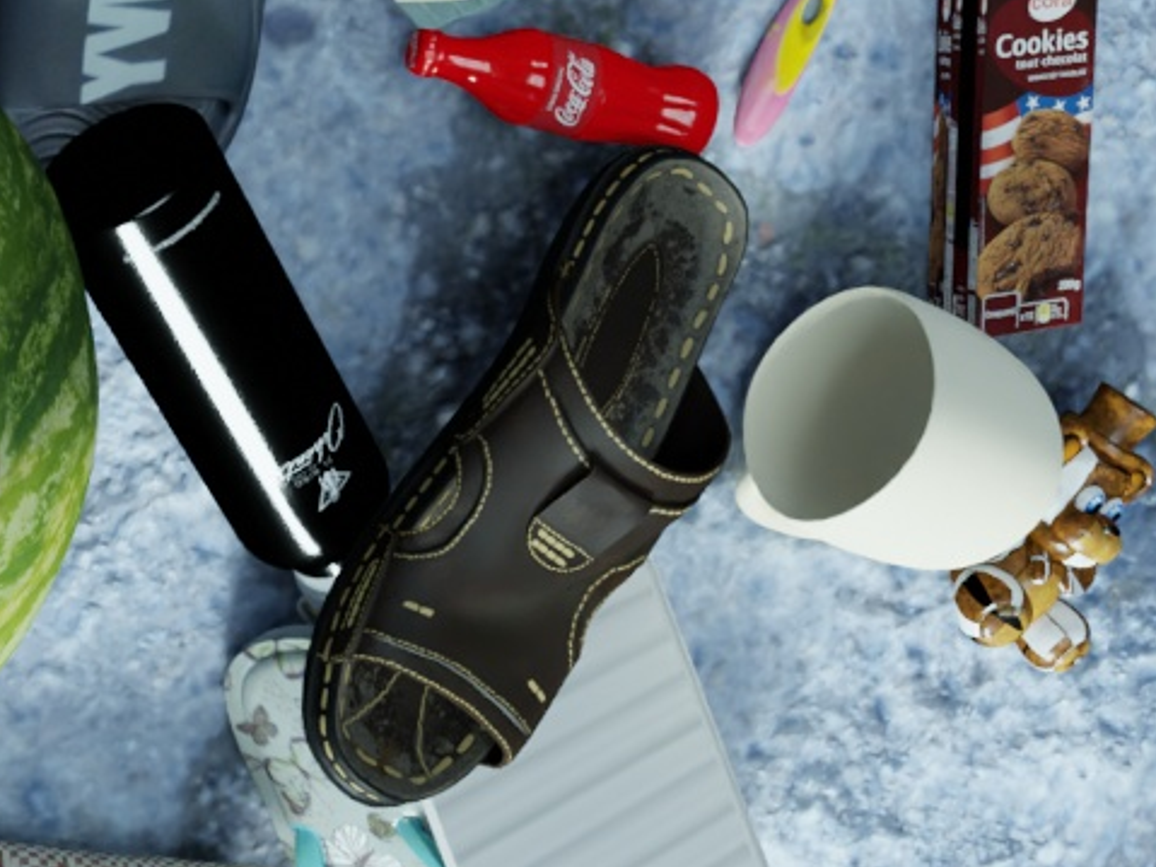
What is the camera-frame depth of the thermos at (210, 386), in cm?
77.3
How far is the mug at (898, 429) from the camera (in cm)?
87.0
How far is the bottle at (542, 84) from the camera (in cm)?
81.1
